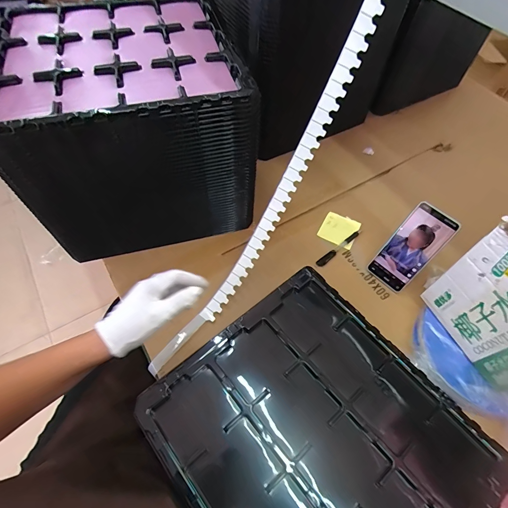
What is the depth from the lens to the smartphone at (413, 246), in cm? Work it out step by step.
Opposite edges: (442, 212), (383, 282)
Physical size across the line of sight ~ 17.0 cm
Size in pixels = sqrt((442 - 383)**2 + (282 - 212)**2) = 92 px
Focal length ~ 320 px
Depth = focal length * physical size / size in pixels = 320 * 17.0 / 92 = 59.1 cm
